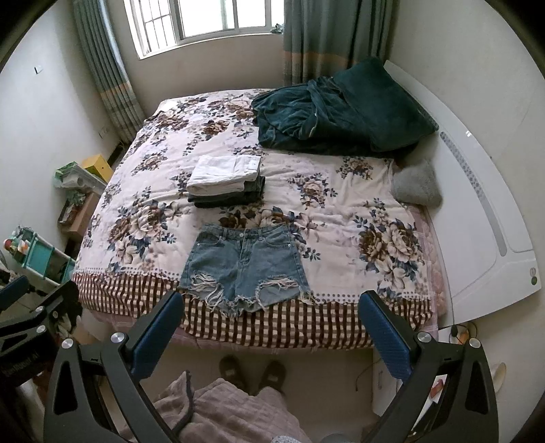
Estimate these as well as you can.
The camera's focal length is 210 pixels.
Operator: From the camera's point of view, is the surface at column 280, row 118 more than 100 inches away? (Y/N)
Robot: N
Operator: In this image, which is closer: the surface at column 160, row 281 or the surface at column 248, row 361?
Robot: the surface at column 160, row 281
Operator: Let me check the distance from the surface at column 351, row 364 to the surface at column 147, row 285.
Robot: 45.4 inches
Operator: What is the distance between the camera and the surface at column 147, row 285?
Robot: 28.7 inches
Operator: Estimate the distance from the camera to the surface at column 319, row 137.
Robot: 40.6 inches
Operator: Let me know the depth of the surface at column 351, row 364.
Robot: 38.3 inches
